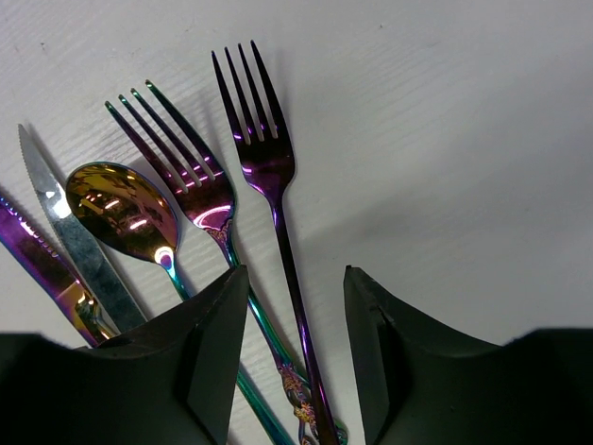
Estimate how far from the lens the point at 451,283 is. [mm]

167mm

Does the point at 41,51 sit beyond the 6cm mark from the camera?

yes

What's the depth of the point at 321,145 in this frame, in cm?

15.8cm

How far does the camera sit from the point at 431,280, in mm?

168mm

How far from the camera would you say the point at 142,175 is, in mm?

153mm

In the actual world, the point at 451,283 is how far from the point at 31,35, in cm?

21.3cm

